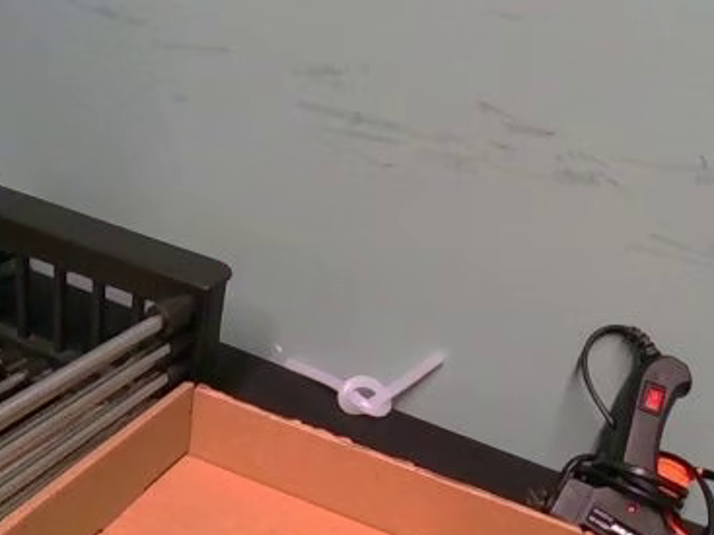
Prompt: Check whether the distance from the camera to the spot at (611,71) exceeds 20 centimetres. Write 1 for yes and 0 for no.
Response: 1

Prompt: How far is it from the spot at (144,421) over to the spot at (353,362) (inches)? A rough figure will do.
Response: Estimated: 6 inches.

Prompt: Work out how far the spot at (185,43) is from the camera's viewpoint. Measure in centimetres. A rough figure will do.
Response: 44 centimetres from the camera.

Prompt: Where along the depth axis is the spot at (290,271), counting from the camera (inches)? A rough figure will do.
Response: Somewhere near 18 inches.

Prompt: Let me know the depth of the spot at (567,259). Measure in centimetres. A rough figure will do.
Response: The depth is 38 centimetres.

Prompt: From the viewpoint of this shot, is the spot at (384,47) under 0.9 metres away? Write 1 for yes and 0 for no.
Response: 1

